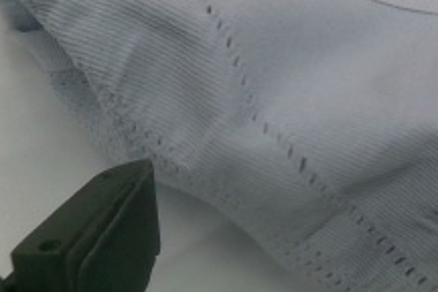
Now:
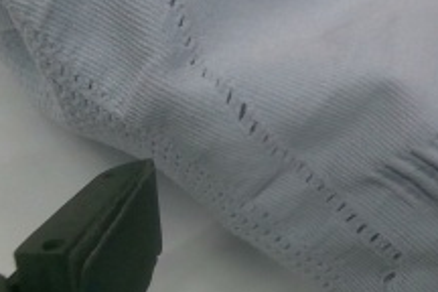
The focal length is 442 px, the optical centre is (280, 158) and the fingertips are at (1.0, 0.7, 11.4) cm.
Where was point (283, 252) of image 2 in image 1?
[334, 287]
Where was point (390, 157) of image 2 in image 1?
out of view
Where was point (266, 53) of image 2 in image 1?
[320, 103]
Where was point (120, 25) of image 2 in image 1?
[187, 84]
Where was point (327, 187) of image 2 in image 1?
[377, 230]
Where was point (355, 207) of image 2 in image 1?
[405, 251]
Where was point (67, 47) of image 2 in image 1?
[139, 106]
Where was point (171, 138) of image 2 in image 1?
[234, 189]
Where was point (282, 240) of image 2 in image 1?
[334, 276]
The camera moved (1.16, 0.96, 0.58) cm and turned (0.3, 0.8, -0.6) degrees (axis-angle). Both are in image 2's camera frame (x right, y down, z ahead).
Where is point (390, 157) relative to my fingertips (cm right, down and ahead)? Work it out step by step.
In image 1: out of view, so can't triangulate
Estimated depth ≈ 9.5 cm
Right of the camera = (x - centre x) · depth / focal length = (390 - 280) · 9.5 / 442 = 2.4 cm
Down from the camera = (y - centre y) · depth / focal length = (157 - 158) · 9.5 / 442 = 0.0 cm
Offset = (right, down, depth) - fingertips = (2.4, 0.0, 9.5) - (1.0, 0.7, 11.4) = (1.4, -0.7, -1.9) cm
Is that point where the fingertips would close? maybe
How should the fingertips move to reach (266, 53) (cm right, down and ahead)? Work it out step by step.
In image 1: (320, 103)
Lens distortion: small
Corrected for the turn = (320, 103) rotated by (-0.3, -0.8, 0.6) degrees = (314, 106)
Shift in y = 106 - 53 = 53 px
Pixels from centre = 106 - 158 = -52 px
Depth = (focal length · move down - pixels from centre · move ahead) / shift = (442 · 0.96 - (-52) · 0.58) / 53 = (424.32 - (-30.16)) / 53 = 454.48 / 53 = 8.6 cm
Right of the camera = (x - centre x) · depth / focal length = (266 - 280) · 8.6 / 442 = -0.3 cm
Down from the camera = (y - centre y) · depth / focal length = (53 - 158) · 8.6 / 442 = -2.0 cm
Offset = (right, down, depth) - fingertips = (-0.3, -2.0, 8.6) - (1.0, 0.7, 11.4) = (-1.3, -2.7, -2.8) cm
Is that point where the fingertips would close? no
